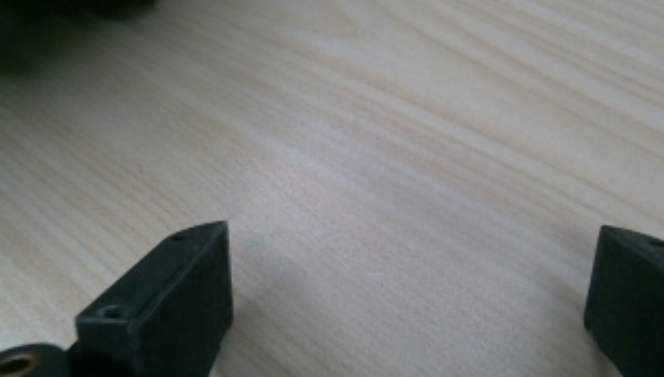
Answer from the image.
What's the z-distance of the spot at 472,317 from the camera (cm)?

10.1

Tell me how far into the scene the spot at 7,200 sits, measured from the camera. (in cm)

12.5

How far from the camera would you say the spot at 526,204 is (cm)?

11.5

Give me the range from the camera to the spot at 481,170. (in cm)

12.1

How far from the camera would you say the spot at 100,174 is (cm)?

12.7

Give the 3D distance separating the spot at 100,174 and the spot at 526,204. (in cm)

11.0

